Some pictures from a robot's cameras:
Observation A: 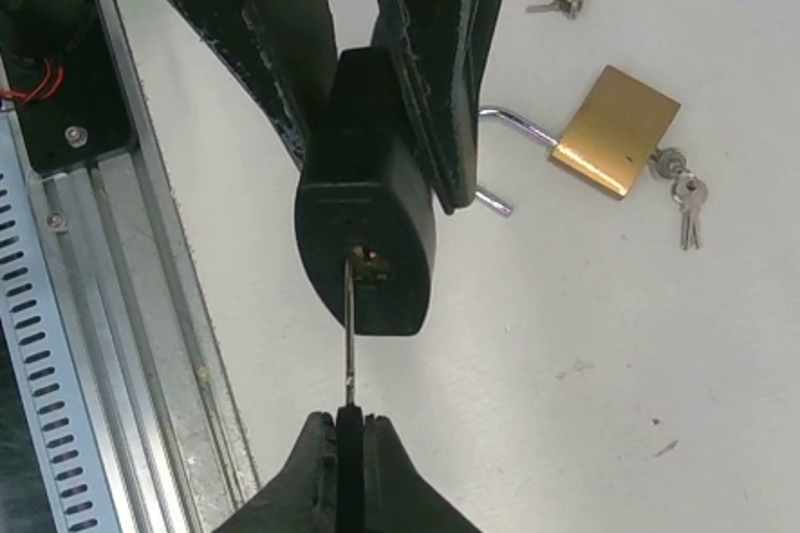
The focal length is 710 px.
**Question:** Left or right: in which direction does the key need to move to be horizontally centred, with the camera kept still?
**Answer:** left

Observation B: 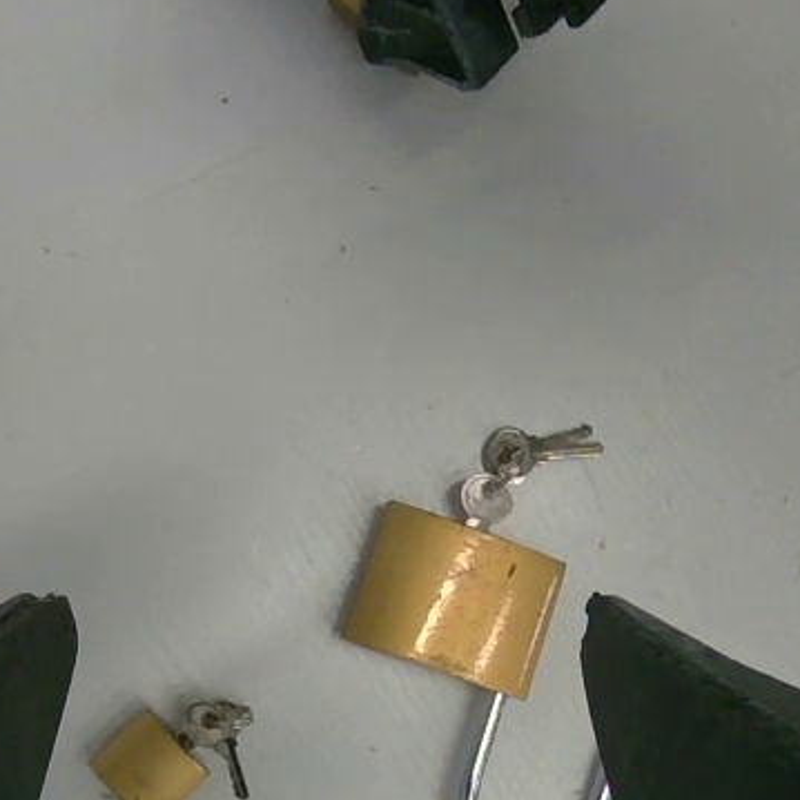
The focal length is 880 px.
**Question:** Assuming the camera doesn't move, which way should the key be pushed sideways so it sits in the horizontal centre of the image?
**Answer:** right

